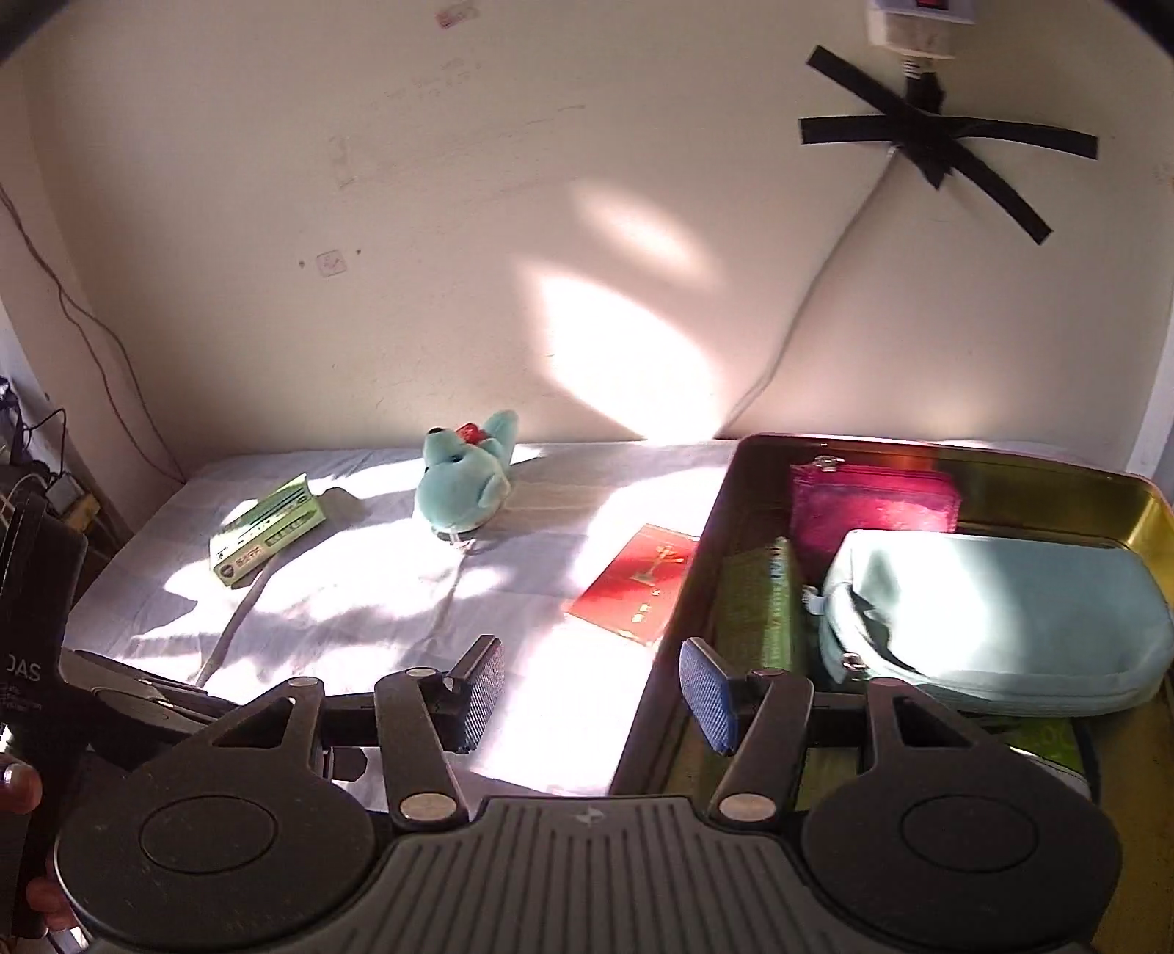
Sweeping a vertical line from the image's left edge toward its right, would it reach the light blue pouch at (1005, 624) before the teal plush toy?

no

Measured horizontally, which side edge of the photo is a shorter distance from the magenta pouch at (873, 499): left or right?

right

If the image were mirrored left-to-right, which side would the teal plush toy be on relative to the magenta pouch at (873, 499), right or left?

right

